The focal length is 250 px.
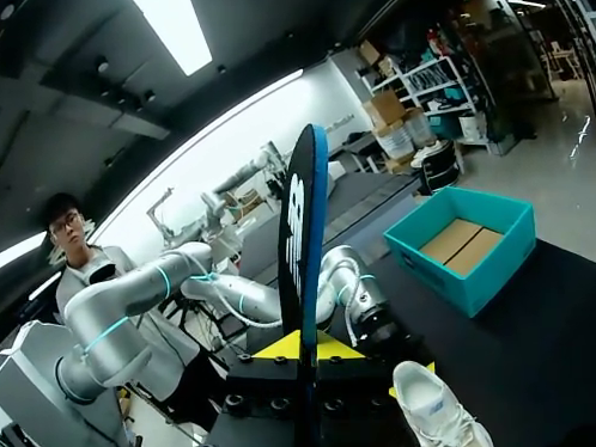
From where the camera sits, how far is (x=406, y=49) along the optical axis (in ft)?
8.425

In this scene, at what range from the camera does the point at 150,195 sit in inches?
171.52

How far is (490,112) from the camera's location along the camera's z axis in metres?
2.190

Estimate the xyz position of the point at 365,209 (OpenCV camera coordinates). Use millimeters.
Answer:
(388, -82, 1413)

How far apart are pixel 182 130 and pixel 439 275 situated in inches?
192.67

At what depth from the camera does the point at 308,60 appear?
13.861 feet

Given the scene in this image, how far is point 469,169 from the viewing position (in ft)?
8.555

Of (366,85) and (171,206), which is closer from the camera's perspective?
(171,206)

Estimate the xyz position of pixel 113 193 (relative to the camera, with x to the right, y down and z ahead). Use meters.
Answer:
(-3.869, -0.702, 4.204)

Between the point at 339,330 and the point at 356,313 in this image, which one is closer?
the point at 356,313

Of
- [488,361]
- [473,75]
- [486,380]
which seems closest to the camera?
[486,380]

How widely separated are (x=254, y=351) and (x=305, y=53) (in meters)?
5.118

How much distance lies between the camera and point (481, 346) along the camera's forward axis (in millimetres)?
379

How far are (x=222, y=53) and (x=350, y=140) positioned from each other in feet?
9.387

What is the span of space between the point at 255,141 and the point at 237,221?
1524mm

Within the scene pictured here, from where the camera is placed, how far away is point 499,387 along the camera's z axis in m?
0.275

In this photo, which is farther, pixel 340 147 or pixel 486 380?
pixel 340 147

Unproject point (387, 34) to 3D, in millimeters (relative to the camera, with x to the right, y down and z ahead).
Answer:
(1507, -3403, 3315)

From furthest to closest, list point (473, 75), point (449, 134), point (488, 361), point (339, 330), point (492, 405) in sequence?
1. point (449, 134)
2. point (473, 75)
3. point (339, 330)
4. point (488, 361)
5. point (492, 405)

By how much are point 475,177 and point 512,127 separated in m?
1.057

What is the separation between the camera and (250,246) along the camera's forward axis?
7.333ft

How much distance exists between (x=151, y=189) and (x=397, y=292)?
16.182 ft

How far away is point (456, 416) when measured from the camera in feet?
0.788
